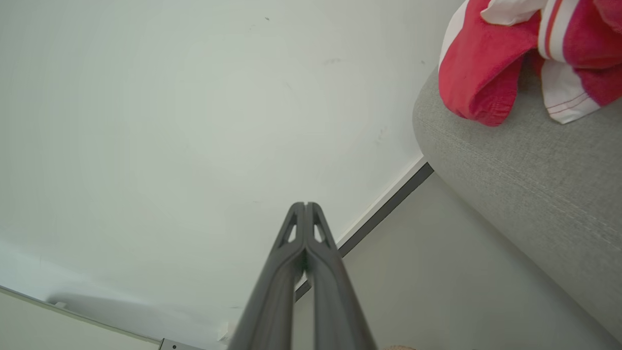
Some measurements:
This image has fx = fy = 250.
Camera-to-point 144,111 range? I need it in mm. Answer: Point 144,111 sits about 594 millimetres away.
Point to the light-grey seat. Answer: 532,179
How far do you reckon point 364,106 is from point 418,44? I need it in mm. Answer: 176 millimetres
